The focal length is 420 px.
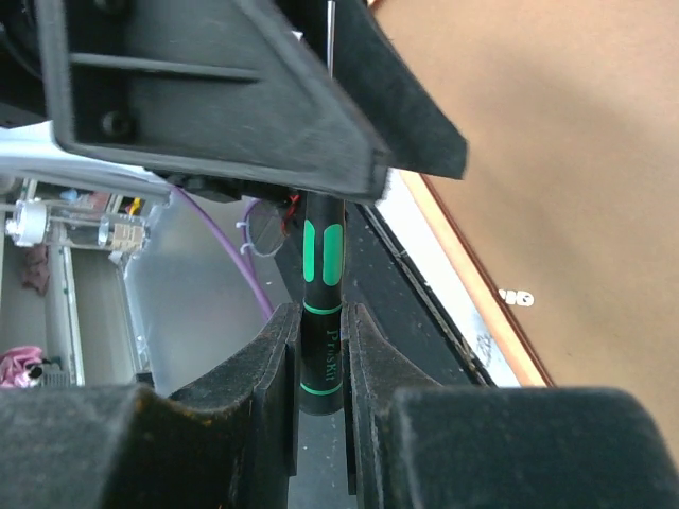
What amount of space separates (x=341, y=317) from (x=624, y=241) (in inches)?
7.45

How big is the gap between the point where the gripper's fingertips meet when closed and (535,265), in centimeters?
17.6

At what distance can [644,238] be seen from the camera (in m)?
0.23

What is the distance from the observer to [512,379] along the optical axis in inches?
10.70

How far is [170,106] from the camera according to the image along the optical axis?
0.12m

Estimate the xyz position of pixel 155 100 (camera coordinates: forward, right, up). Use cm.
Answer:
(11.5, -5.2, 4.3)

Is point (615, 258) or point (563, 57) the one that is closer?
point (615, 258)

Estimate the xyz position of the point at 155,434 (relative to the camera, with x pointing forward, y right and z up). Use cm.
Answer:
(3.8, -1.7, -1.6)

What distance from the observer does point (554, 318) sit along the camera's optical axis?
0.26 metres

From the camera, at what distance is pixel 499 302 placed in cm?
27.2

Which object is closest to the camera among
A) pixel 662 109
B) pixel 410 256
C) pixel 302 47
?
pixel 302 47

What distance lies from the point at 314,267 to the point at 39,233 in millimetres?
673

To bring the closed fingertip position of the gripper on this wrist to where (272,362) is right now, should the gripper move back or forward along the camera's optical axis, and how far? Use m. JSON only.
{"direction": "back", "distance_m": 0.060}

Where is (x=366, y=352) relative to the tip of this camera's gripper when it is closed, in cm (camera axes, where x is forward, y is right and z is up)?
(-5.5, 1.2, -0.2)

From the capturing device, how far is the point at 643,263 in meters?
0.23

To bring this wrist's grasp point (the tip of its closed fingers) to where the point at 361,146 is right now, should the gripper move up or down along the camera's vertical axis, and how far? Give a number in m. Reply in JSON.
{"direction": "up", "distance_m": 0.046}

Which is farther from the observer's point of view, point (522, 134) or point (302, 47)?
point (522, 134)

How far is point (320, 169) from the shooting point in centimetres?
10.5

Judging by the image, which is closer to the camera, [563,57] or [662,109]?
[662,109]

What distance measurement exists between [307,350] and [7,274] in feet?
9.02

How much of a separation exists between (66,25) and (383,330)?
297 millimetres

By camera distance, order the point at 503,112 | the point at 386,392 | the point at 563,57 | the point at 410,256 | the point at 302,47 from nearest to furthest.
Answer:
the point at 386,392
the point at 302,47
the point at 563,57
the point at 503,112
the point at 410,256

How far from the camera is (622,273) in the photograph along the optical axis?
23.2cm

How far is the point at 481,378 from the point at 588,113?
0.18 m

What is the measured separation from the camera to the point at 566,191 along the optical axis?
257 mm

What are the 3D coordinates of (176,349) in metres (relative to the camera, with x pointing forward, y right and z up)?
(0.642, -0.256, -0.143)

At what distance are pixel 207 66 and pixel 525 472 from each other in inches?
4.43
